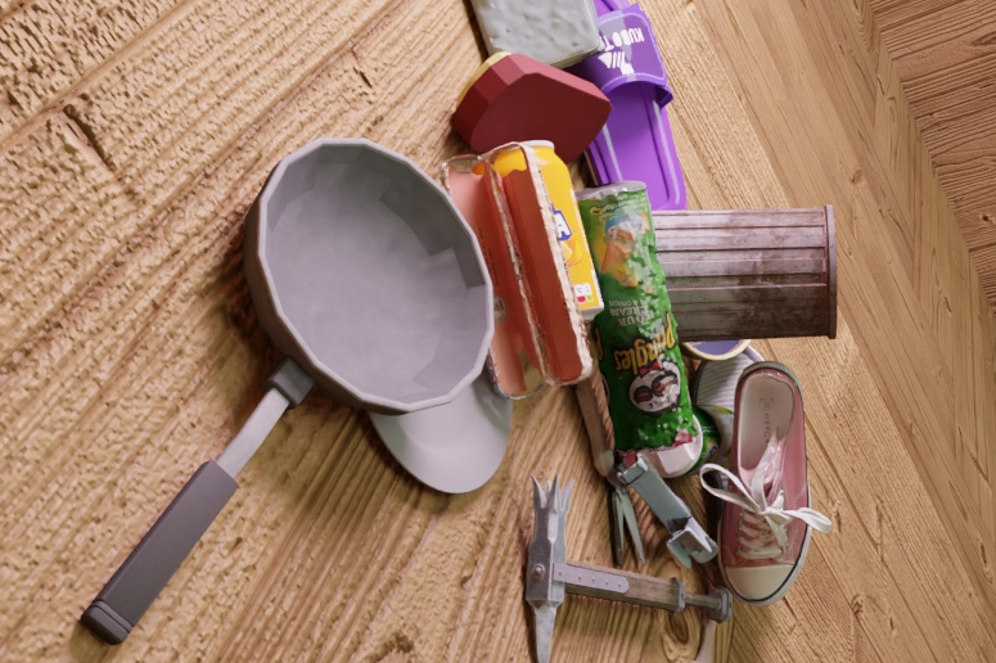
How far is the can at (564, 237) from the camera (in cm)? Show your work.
Opposite edges: (502, 146), (603, 309)
Real span across the view ≈ 15.0 cm
Span in the image = √((603 - 502)² + (309 - 146)²) = 192 px
Focal length ≈ 1180 px
Depth = focal length × real span / span in the image = 1180 × 15.0 / 192 = 92.2 cm
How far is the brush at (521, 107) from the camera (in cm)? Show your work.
Opposite edges: (454, 108), (611, 108)
Real span across the view ≈ 13.0 cm
Span in the image = 611 - 454 = 157 px
Depth = focal length × real span / span in the image = 1180 × 13.0 / 157 = 97.7 cm
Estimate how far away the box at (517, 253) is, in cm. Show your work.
Opposite edges: (499, 145), (561, 386)
Real span across the view ≈ 18.2 cm
Span in the image = √((561 - 499)² + (386 - 145)²) = 249 px
Depth = focal length × real span / span in the image = 1180 × 18.2 / 249 = 86.2 cm
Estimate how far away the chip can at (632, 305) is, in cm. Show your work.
Opposite edges: (607, 184), (659, 452)
Real span across the view ≈ 22.7 cm
Span in the image = √((659 - 607)² + (452 - 184)²) = 273 px
Depth = focal length × real span / span in the image = 1180 × 22.7 / 273 = 98.1 cm
